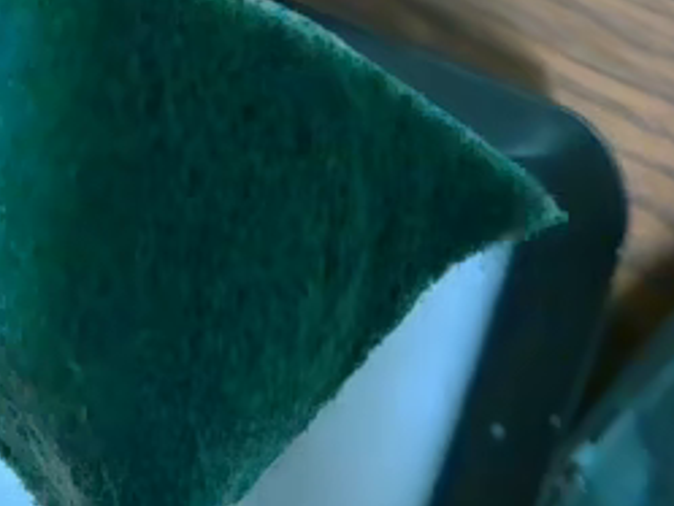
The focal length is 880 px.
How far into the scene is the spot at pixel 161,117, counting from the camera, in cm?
~7.7cm
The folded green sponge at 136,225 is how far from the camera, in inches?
~3.0in
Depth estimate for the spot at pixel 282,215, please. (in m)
~0.080m
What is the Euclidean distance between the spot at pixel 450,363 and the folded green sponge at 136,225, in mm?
~174mm
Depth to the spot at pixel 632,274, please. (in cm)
~26.3cm
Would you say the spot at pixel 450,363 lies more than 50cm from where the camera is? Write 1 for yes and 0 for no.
0
